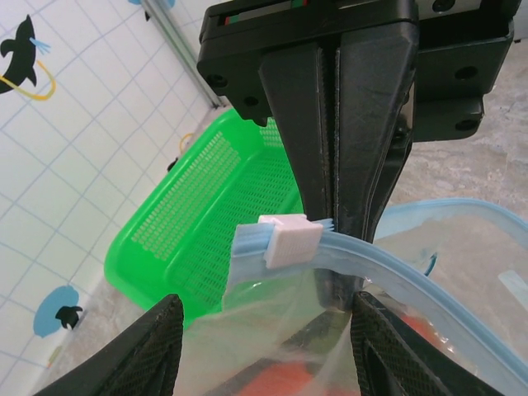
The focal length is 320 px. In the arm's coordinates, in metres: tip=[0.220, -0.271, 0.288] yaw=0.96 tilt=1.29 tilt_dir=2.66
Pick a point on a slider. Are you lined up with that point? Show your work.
Slider: pixel (290, 241)
Going straight down, the gripper lands at: (267, 310)
Gap right in the image ≈ 0.016 m
Gap up in the image ≈ 0.007 m
Image right, in the arm's axes = (cos(yaw), sin(yaw)) = (cos(0.96), sin(0.96)) = (0.574, 0.819)
Image up, in the arm's axes = (-sin(yaw), cos(yaw)) = (-0.819, 0.574)
Move = gap right × image right + gap up × image up = 0.016 × (0.574, 0.819) + 0.007 × (-0.819, 0.574) = (0.003, 0.017) m
Goal = tip + move = (0.220, -0.271) + (0.003, 0.017) = (0.223, -0.254) m
Distance to move = √(0.003² + 0.017²) = 0.017 m
Lined up (within 0.02 m)? 0.017 < 0.02, so yes
